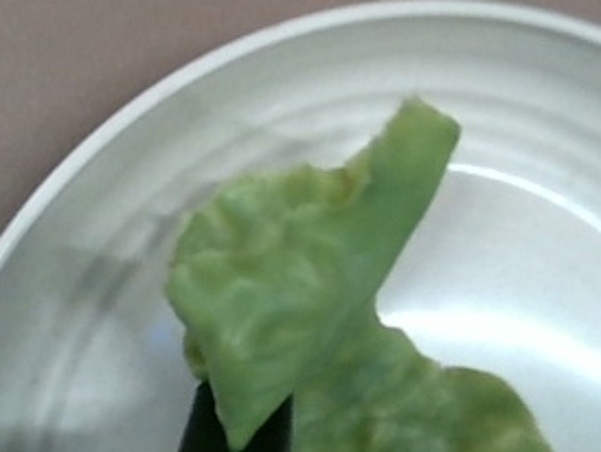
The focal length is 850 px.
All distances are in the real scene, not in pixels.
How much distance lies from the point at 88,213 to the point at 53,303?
0.018 metres

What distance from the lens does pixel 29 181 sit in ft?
0.566

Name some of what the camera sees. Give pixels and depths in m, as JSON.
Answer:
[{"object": "leaf", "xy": [312, 308], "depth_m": 0.144}]

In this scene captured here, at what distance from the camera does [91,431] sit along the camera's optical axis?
6.47 inches

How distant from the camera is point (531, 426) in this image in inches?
6.39

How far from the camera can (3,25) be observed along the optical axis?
173mm

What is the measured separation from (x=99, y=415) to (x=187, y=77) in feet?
0.217

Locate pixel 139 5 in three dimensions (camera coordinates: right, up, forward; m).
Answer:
(-0.035, 0.047, 0.178)

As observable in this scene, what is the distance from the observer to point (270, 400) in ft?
0.468

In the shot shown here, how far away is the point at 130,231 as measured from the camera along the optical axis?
16.8cm

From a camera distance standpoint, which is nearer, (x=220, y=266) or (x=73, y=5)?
(x=220, y=266)

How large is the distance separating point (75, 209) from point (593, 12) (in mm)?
126

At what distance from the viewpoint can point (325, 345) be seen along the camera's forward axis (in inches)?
5.88

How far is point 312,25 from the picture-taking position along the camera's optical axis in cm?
15.9

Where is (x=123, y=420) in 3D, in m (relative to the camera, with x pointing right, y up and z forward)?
(-0.034, -0.037, 0.167)

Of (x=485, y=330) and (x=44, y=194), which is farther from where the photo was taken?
(x=485, y=330)
